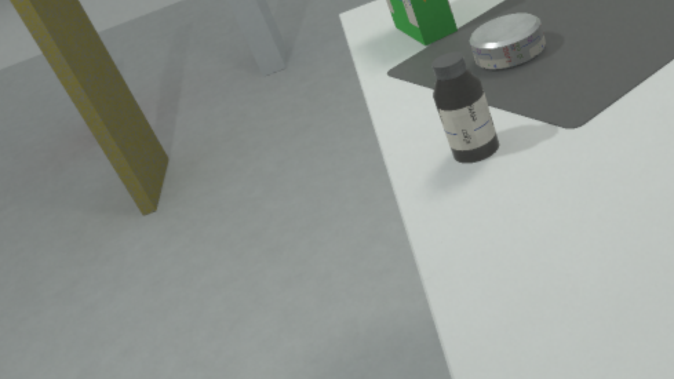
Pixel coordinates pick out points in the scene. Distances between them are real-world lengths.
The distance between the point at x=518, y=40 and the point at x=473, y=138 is 190 mm.
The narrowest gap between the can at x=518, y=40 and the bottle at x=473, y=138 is 137 mm.
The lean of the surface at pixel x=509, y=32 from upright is 89°.
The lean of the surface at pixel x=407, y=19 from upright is 0°.
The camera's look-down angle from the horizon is 29°.
